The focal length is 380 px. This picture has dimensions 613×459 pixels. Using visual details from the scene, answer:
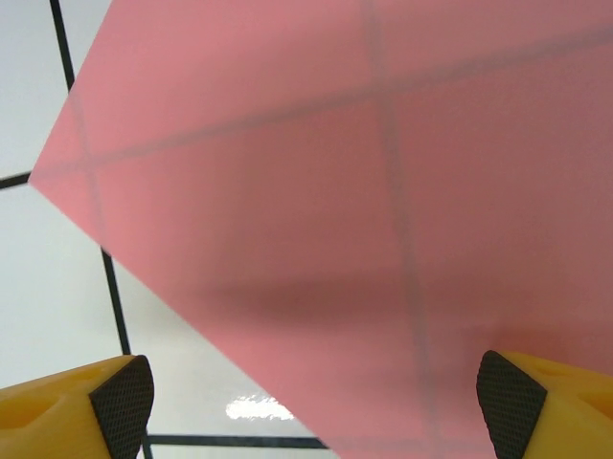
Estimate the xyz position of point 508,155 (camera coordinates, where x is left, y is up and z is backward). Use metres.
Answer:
(-0.050, 0.020, -0.094)

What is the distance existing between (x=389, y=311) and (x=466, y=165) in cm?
4.4

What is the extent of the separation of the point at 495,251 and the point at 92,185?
5.05 inches

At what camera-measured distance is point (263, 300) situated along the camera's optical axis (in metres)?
0.117

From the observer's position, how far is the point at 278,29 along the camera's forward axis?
10.6 cm

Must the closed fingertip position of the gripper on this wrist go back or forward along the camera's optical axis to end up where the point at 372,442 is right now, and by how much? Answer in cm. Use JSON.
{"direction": "forward", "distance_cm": 1.9}

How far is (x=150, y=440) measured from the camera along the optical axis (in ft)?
0.442

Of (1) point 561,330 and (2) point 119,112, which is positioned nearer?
(1) point 561,330

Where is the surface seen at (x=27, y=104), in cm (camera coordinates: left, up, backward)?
(9.9, 4.6, -13.3)

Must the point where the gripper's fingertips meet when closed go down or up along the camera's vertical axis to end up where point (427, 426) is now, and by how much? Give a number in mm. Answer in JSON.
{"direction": "down", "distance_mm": 21}

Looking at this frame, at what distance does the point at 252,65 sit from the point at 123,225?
6.8cm

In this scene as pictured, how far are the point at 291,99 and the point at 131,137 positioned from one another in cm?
5.5

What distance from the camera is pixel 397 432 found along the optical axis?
110 mm

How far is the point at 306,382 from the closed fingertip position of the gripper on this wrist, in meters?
0.026

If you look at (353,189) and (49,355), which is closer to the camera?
(353,189)

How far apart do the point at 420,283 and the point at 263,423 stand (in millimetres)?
68

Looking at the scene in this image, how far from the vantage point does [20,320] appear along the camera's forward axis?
0.146 meters

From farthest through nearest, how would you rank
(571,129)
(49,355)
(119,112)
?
(49,355)
(119,112)
(571,129)

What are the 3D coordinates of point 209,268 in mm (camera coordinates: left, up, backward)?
(31, -11, -120)

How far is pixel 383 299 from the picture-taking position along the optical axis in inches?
4.19

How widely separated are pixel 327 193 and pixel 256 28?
52 millimetres

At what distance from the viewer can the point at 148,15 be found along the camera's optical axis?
11.6 centimetres

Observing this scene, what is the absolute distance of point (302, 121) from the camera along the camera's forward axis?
10.7 cm

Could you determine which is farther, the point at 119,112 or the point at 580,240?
the point at 119,112

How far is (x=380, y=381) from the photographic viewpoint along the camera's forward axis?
10.9 cm

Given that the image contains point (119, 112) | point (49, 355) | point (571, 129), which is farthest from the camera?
point (49, 355)

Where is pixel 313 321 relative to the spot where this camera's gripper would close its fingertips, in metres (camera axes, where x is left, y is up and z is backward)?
(0.000, 0.008, -0.020)
